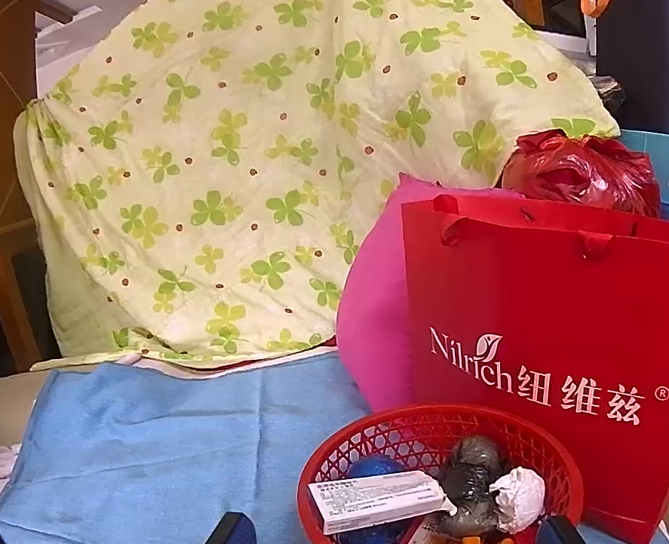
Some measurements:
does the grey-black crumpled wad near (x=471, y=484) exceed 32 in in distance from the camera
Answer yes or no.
No
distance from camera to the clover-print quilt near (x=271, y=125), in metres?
It's about 1.160 m away.
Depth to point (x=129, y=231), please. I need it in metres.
1.151 m, roughly.
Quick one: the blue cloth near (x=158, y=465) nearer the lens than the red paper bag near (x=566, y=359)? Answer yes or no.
No
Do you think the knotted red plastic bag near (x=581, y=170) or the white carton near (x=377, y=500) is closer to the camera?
It's the white carton.
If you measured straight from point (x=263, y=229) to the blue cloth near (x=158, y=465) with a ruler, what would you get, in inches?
About 26.7 in.
